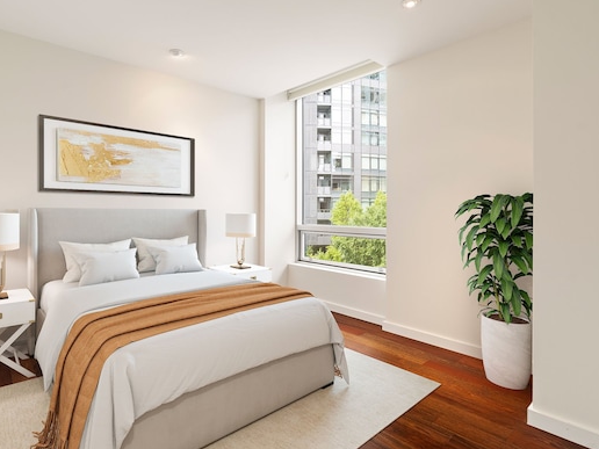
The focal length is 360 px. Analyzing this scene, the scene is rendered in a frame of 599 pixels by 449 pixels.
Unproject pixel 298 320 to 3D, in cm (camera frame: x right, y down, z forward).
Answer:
(-1, 61, 233)

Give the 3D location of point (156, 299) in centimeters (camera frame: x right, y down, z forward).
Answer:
(-93, 49, 229)

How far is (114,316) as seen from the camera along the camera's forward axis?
2006mm

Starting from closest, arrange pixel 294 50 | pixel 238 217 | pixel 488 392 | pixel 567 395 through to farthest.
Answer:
pixel 567 395
pixel 488 392
pixel 294 50
pixel 238 217

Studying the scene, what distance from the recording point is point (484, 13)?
282 centimetres

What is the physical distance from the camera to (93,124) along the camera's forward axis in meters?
3.32

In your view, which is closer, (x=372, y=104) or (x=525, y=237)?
(x=525, y=237)

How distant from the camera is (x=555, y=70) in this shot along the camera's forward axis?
2130 mm

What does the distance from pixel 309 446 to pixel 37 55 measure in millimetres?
3701

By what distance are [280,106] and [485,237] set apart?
3211mm

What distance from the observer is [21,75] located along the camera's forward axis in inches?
114

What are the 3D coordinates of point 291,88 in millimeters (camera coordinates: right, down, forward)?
(-109, -1773, 4687)

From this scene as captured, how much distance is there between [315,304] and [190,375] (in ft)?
3.33

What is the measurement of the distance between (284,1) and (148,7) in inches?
40.1

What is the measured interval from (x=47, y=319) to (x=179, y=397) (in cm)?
131

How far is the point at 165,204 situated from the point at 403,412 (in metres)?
3.00

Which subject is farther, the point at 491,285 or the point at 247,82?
the point at 247,82

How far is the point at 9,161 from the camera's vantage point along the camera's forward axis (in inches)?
113

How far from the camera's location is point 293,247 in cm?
515

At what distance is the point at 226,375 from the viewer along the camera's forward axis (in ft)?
6.23

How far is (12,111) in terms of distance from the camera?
2871 millimetres

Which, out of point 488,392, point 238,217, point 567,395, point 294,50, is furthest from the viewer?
point 238,217

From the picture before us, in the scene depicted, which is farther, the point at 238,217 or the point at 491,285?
the point at 238,217
